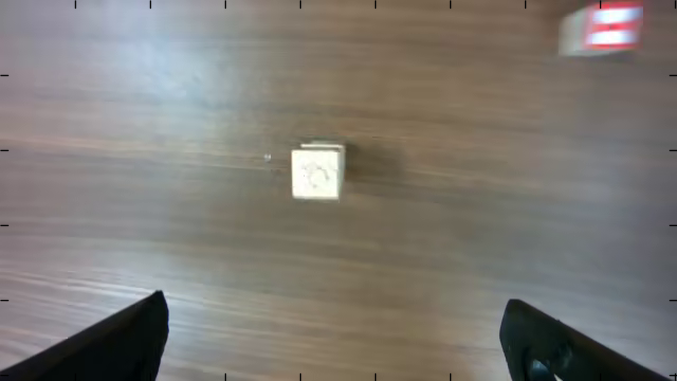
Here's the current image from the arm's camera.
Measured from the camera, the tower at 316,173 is 0.215 m away.
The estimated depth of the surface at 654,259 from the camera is 0.296 m.
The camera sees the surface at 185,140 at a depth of 0.306 m.
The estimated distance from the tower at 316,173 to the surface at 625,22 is 0.236 m.
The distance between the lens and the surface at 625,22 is 0.233 m.
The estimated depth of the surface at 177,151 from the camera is 0.309 m.
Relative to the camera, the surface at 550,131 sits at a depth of 0.281 m.
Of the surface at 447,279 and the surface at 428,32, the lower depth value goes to the surface at 428,32.
